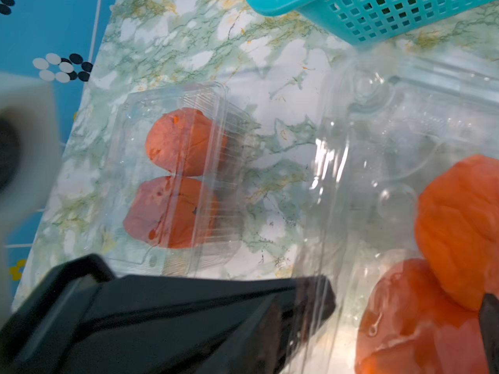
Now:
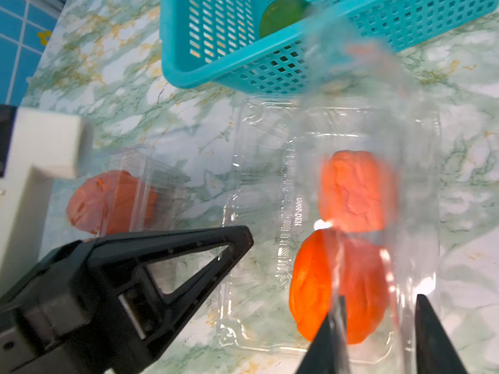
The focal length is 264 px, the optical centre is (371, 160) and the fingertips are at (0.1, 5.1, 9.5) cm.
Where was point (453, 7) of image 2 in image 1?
out of view
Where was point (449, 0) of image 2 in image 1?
out of view
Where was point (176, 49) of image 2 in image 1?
out of view
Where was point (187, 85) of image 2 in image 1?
[271, 12]
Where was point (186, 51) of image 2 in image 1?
out of view
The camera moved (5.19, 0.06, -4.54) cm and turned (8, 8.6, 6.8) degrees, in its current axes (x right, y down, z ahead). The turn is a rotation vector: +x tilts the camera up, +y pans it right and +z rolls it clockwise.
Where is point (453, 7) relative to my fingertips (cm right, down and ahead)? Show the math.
Same point in image 1: out of view, so can't triangulate
Estimated depth ≈ 25.3 cm
Right of the camera ≈ 7.8 cm
Down from the camera ≈ -13.7 cm
From the fingertips = (right, down, depth) − fingertips = (7.8, -13.7, 25.3) − (0.1, 5.1, 9.5) = (7.7, -18.8, 15.8) cm
Between the fingers? no
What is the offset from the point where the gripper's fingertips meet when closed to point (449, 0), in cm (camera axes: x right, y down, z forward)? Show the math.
Same point in image 1: out of view, so can't triangulate
Estimated depth ≈ 24.1 cm
Right of the camera ≈ 7.1 cm
Down from the camera ≈ -13.6 cm
From the fingertips = (right, down, depth) − fingertips = (7.1, -13.6, 24.1) − (0.1, 5.1, 9.5) = (7.0, -18.7, 14.6) cm
Between the fingers? no
